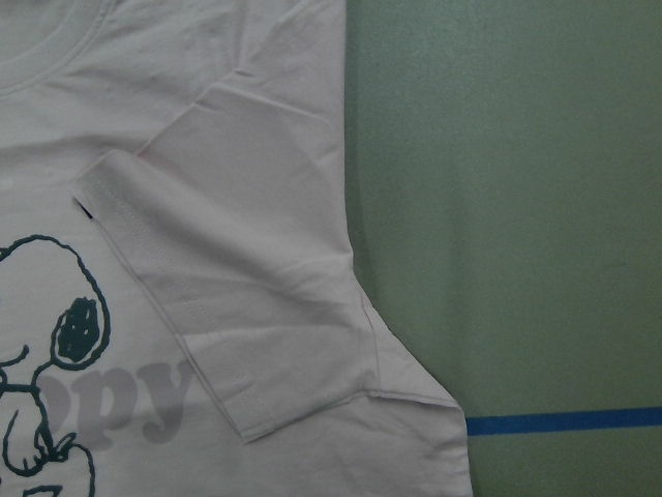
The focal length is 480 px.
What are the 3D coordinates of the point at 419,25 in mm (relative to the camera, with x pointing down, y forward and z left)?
(-124, 267, -49)

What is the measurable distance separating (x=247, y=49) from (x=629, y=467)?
0.309 m

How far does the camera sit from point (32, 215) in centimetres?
27.4

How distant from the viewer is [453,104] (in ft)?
0.869

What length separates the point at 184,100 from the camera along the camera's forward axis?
27.2 centimetres

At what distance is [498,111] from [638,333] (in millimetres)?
142

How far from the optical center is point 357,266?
26.5cm

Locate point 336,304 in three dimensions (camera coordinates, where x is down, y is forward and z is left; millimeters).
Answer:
(32, 261, -2)

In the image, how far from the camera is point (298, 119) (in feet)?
0.879

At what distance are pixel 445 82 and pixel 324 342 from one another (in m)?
0.158

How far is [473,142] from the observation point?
264 mm

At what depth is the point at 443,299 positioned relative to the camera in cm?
26.1

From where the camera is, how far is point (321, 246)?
0.263 m

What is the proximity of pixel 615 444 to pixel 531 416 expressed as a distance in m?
0.047

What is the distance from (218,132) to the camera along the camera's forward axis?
27.0cm

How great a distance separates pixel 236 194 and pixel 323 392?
119 millimetres

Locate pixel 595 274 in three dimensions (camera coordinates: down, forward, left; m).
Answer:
(0.015, 0.258, -0.142)

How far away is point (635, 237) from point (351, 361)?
16.7 centimetres

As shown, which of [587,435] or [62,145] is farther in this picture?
[62,145]
